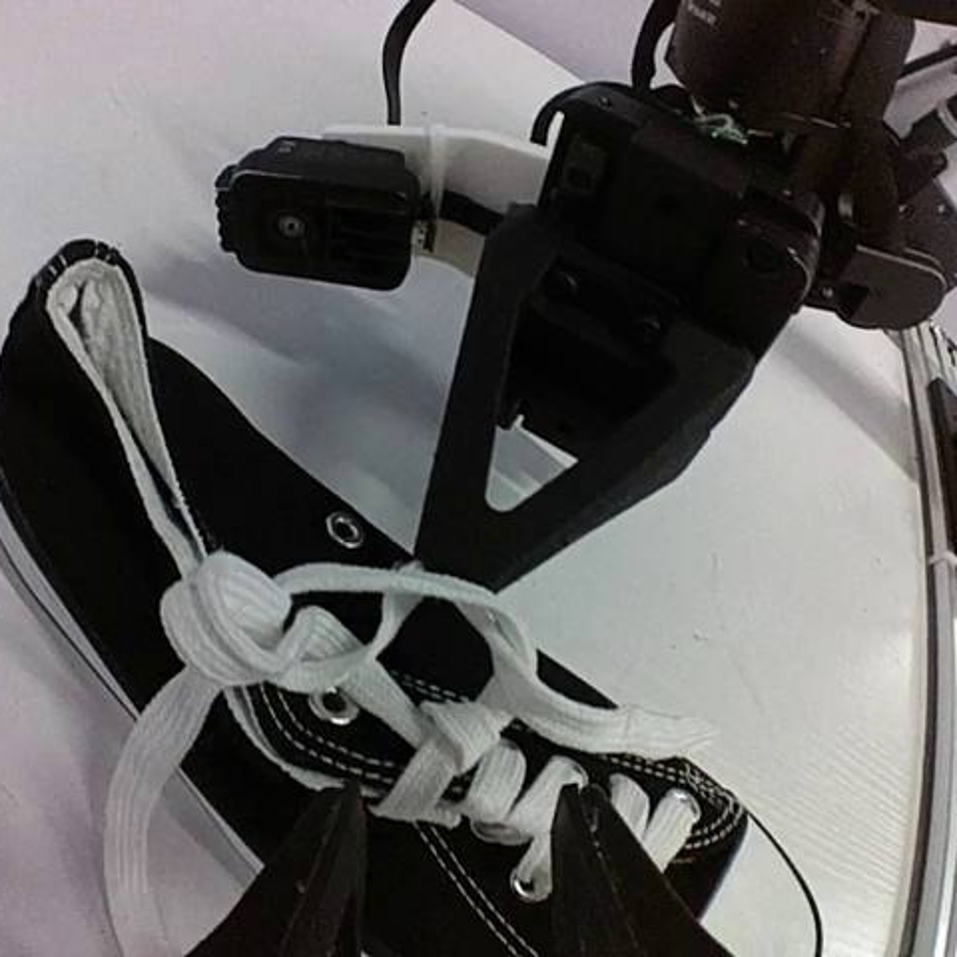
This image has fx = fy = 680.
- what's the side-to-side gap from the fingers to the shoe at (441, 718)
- 5 mm left.
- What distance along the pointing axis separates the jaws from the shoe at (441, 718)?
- Approximately 19 mm.
